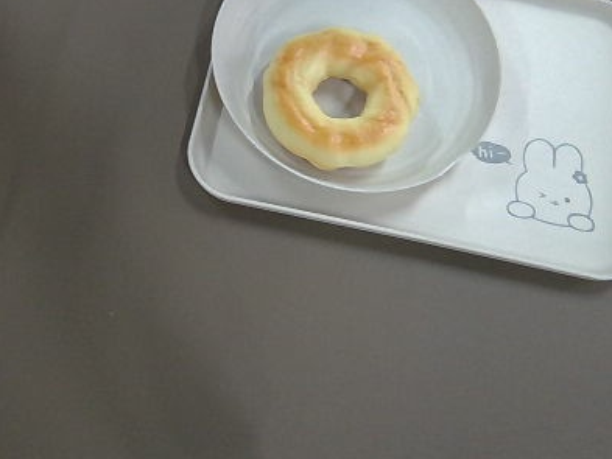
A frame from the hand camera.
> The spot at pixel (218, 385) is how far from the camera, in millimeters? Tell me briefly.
Somewhere near 433 millimeters.
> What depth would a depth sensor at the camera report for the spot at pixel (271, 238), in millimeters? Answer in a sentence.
The camera is 467 millimeters from the spot at pixel (271, 238).
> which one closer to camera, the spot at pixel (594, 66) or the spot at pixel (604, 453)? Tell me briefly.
The spot at pixel (604, 453).
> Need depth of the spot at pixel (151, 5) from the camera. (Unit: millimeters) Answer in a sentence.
It's roughly 508 millimeters from the lens.
